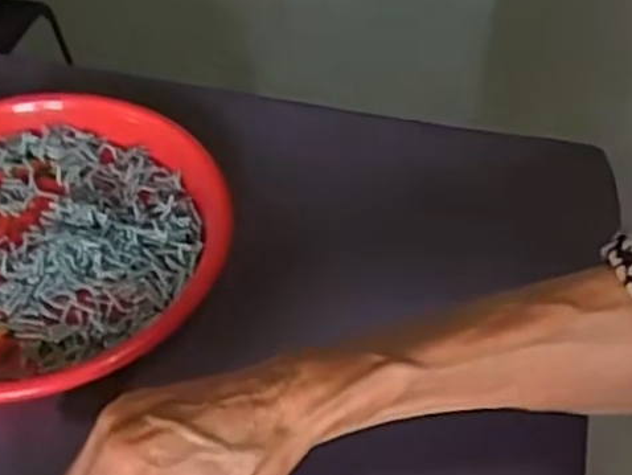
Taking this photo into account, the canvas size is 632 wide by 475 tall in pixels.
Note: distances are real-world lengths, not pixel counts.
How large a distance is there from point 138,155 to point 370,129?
0.16 m

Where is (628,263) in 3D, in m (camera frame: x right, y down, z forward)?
(0.125, 0.011, 0.359)

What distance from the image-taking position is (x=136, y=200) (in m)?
0.53

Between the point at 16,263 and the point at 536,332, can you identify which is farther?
the point at 16,263

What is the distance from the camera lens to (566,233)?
540 millimetres

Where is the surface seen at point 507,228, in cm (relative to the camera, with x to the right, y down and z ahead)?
(11.8, -0.6, 54.7)

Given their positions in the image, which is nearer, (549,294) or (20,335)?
(549,294)

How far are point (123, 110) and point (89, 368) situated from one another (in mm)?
209

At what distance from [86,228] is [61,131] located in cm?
10.2

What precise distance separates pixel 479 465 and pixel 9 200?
323 millimetres

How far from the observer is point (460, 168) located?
560 millimetres

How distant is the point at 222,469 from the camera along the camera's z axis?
0.33m

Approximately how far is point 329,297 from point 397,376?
0.21m

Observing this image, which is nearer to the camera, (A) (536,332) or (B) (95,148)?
(A) (536,332)

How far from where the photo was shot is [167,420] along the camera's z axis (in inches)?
13.01

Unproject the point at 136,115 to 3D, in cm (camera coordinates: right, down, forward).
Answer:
(-11.8, -8.0, 56.3)

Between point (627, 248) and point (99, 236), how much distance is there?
28.7 cm

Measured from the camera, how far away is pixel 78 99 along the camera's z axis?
565 mm

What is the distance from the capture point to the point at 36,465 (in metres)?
0.41

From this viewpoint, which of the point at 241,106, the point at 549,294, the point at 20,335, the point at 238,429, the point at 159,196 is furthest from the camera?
the point at 241,106

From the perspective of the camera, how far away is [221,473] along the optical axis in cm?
32.8

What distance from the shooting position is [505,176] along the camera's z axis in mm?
555

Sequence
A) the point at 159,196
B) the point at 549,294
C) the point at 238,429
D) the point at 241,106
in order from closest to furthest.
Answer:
the point at 238,429, the point at 549,294, the point at 159,196, the point at 241,106
